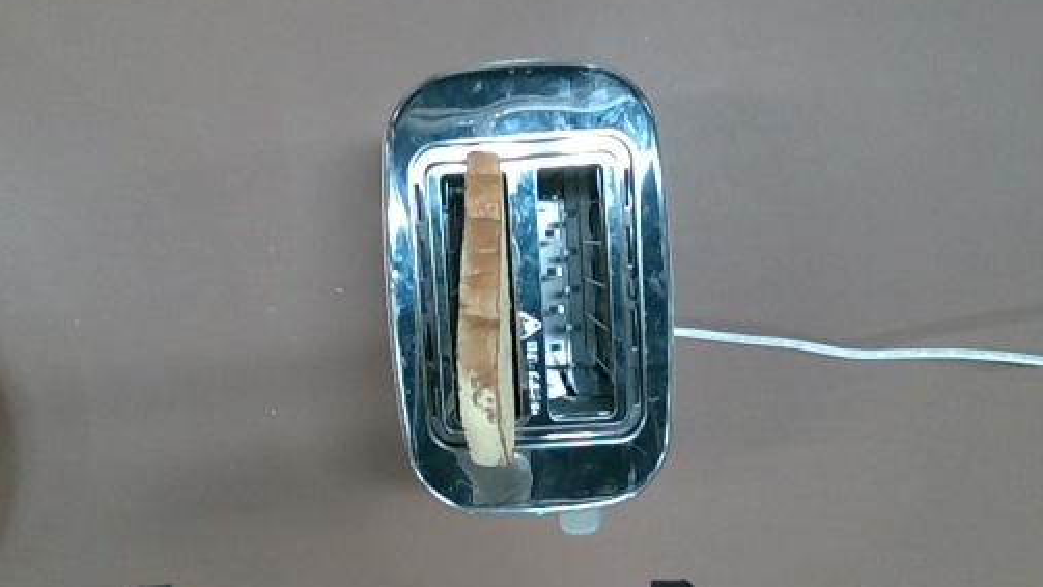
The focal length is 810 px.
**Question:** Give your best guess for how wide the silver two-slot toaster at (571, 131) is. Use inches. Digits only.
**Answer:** 6.1

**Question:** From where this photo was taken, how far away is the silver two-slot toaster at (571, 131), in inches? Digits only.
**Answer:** 16.8

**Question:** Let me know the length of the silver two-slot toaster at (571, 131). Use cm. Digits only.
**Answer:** 25.0

